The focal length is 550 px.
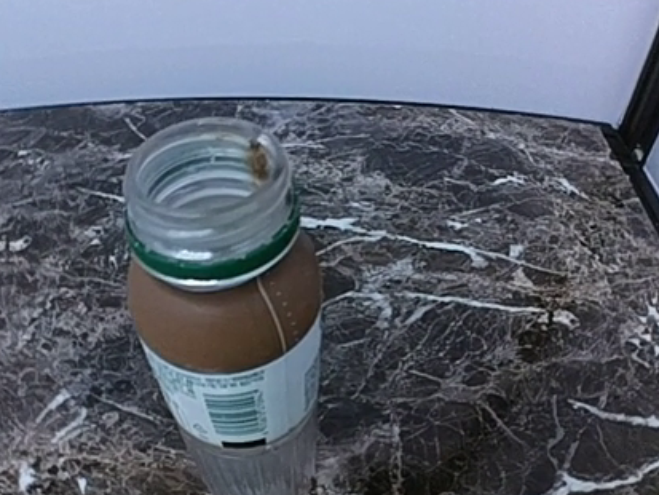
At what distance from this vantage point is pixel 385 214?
0.354 meters

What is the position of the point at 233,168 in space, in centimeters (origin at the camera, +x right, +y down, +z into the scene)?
(-2.1, -1.8, 12.0)

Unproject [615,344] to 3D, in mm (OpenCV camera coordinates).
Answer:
(168, 55, 288)

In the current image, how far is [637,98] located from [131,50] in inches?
18.59

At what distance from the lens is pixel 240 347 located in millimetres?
125

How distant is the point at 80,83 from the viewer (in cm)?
46.4

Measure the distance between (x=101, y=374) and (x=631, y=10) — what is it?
1.639 ft

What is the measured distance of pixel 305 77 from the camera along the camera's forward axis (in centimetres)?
46.9

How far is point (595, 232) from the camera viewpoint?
1.159ft

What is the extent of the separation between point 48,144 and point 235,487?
334mm

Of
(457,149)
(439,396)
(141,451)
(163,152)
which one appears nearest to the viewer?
(163,152)

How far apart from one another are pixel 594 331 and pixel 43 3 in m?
0.493

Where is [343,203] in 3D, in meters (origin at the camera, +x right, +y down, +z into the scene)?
(0.009, -0.029, 0.358)

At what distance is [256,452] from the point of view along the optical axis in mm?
163

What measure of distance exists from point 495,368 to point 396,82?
0.951ft

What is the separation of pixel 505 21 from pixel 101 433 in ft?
1.405

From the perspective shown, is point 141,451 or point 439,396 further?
point 439,396

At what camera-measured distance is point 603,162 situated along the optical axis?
0.413 metres

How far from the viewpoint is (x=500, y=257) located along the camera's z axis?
0.331 meters

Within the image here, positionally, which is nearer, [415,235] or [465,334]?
[465,334]

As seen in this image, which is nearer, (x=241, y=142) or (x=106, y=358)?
(x=241, y=142)

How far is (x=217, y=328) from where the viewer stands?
121mm

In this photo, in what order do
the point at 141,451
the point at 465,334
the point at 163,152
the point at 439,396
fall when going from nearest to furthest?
the point at 163,152, the point at 141,451, the point at 439,396, the point at 465,334
